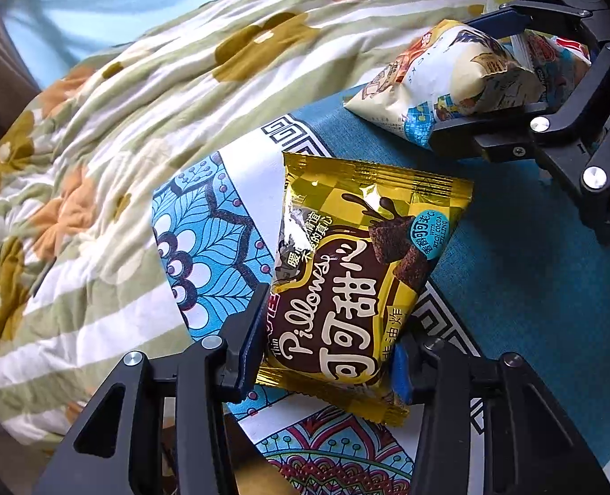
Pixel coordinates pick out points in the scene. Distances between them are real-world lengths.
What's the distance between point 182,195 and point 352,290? Around 0.142 m
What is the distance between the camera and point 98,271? Around 0.385 m
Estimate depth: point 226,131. Around 0.413 m
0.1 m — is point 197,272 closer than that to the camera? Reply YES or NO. NO
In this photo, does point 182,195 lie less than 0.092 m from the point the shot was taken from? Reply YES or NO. NO
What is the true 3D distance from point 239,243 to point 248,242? Around 0.006 m
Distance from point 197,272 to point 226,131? Around 0.338 m
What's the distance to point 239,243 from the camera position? Around 0.157 m
